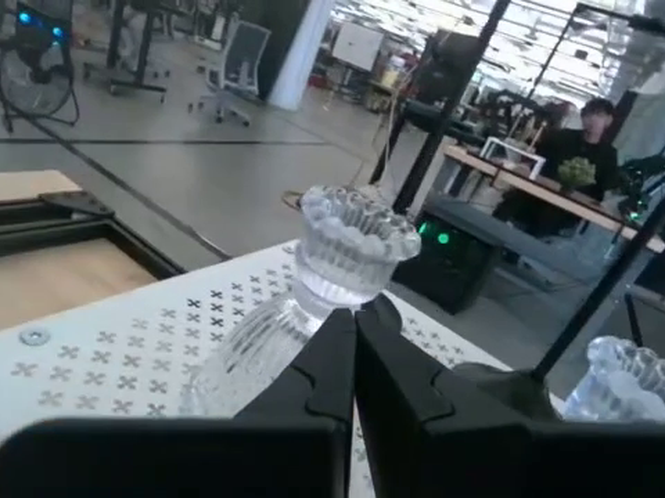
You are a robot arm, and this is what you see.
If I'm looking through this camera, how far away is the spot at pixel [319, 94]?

4.9m

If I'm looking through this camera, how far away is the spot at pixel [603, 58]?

3.2m

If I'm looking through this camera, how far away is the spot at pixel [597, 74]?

3.2m

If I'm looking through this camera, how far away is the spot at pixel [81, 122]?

3.1m

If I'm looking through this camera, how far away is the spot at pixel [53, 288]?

0.4m

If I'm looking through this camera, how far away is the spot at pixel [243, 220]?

2.7m

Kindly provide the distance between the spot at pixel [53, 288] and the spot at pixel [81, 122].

3.3m

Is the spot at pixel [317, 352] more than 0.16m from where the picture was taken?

nope

